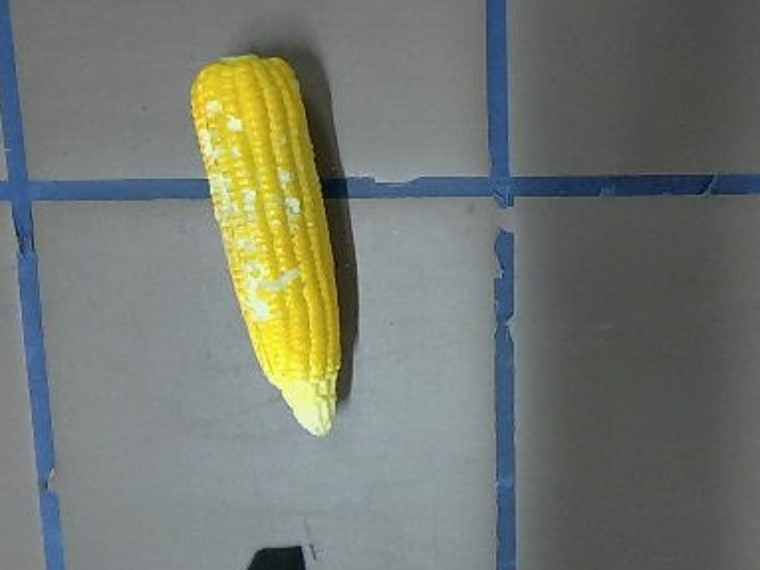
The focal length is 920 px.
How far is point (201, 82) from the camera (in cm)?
40.6
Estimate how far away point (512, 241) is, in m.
0.457
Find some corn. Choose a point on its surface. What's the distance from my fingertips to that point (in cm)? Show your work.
Where the fingertips would meet: pixel (580, 563), depth ≈ 16.0 cm
Corn: pixel (247, 100), depth ≈ 40.2 cm
Ahead = object depth - fingertip depth = 40.2 - 16.0 = 24.2 cm
Right of the fingertips ≈ -12.8 cm
Down from the fingertips ≈ -11.5 cm
Straight-line distance = √(ahead² + right² + down²) = √(24.2² + (-12.8)² + (-11.5)²) = 29.7 cm
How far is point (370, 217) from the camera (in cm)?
45.6
